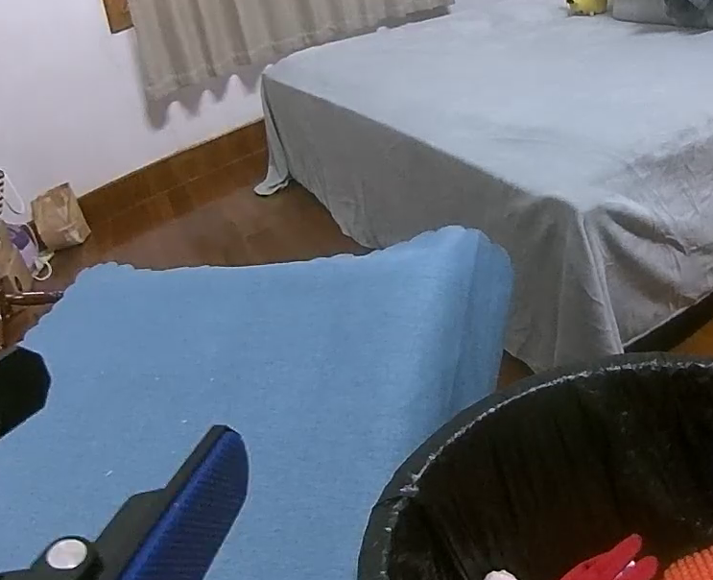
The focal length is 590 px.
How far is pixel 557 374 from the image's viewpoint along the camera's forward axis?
41.9 centimetres

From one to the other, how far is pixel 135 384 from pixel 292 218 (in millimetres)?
1547

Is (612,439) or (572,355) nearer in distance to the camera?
(612,439)

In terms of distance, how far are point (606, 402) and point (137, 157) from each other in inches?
102.33

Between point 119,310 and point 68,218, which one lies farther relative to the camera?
point 68,218

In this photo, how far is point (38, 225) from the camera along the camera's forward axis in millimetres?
2404

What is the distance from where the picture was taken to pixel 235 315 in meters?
0.64

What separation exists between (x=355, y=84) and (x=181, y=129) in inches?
53.33

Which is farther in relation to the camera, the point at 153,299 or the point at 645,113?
the point at 645,113

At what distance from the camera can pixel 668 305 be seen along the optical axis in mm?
952

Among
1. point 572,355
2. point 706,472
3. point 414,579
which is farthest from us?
point 572,355

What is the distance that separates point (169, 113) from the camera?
8.434 feet

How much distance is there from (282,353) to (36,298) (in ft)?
5.82

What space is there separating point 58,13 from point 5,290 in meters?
1.19

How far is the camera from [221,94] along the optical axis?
2624 millimetres

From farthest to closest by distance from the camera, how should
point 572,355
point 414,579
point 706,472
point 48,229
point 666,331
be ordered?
point 48,229
point 666,331
point 572,355
point 706,472
point 414,579

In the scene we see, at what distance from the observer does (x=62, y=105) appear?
7.692 feet

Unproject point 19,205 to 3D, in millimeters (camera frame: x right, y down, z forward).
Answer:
(-1575, -349, 2382)

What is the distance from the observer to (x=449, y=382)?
0.50m

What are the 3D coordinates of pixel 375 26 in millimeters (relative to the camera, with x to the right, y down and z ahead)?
(54, -1290, 2715)

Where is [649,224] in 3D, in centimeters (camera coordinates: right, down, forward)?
(45.6, -10.2, 84.1)

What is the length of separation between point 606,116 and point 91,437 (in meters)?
0.94

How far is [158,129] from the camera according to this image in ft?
8.48
